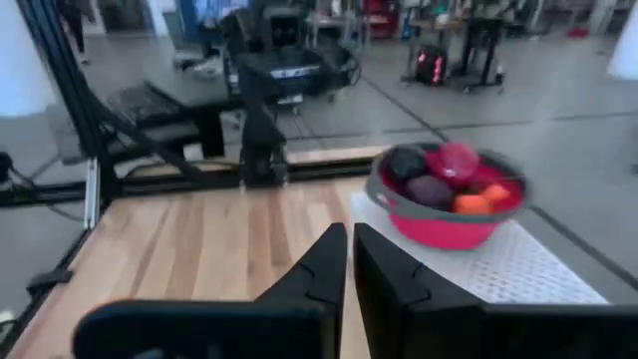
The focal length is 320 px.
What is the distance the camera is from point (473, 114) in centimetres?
372.8

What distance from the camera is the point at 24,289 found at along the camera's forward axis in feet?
1.795

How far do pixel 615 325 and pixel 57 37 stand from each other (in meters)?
0.815

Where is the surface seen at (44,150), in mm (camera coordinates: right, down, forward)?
(-2451, -262, 2830)

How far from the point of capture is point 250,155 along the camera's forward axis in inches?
31.18

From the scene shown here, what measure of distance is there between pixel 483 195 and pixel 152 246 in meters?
0.589

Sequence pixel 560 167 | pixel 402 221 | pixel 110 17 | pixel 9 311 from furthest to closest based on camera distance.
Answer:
pixel 110 17, pixel 560 167, pixel 9 311, pixel 402 221

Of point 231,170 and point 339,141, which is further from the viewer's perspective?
point 339,141

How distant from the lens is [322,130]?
341.8 cm

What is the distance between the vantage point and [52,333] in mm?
465

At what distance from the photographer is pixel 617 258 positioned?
1742 mm

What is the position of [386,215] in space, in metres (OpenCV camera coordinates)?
(0.096, 0.053, 0.474)

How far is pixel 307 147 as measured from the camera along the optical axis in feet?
10.040

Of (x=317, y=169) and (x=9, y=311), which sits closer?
(x=9, y=311)

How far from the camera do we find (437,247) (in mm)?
414

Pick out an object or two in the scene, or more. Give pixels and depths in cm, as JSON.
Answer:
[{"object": "bowl", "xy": [450, 194], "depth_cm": 38.7}]

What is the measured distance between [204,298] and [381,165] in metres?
0.352

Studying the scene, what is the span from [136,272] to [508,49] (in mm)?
6773
